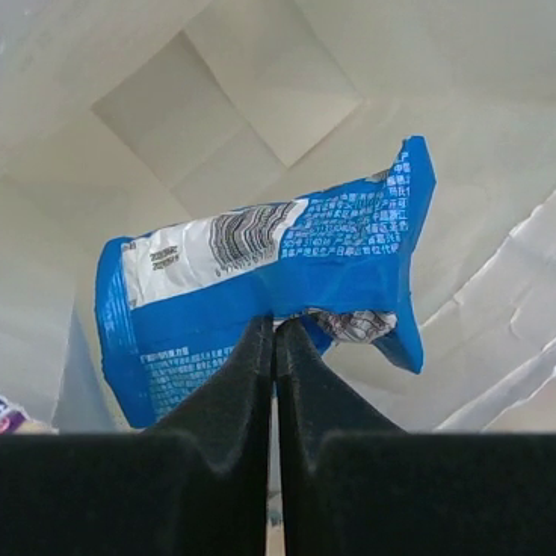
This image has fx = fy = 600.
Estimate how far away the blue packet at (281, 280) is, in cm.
15.6
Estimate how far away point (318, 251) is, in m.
0.141
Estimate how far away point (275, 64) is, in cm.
36.7
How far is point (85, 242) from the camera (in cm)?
35.7
